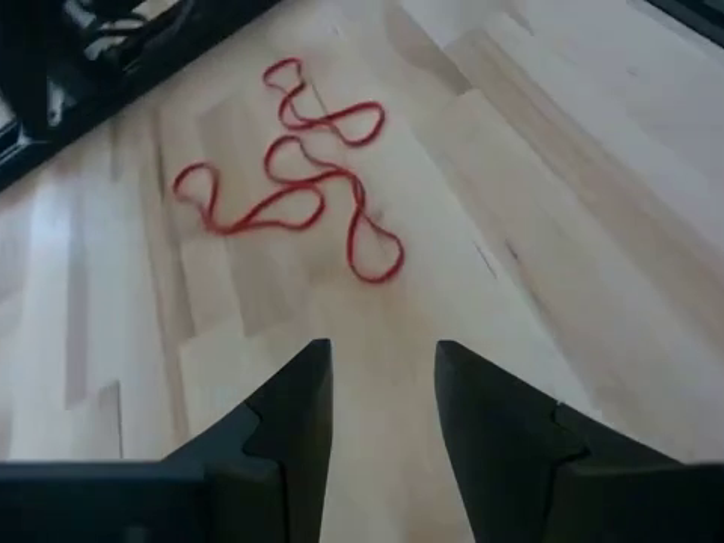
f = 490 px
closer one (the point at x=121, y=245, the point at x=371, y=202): point at x=371, y=202
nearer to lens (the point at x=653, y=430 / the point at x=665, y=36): point at x=653, y=430
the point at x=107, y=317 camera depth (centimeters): 31.4
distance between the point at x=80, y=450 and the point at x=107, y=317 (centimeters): 8.5
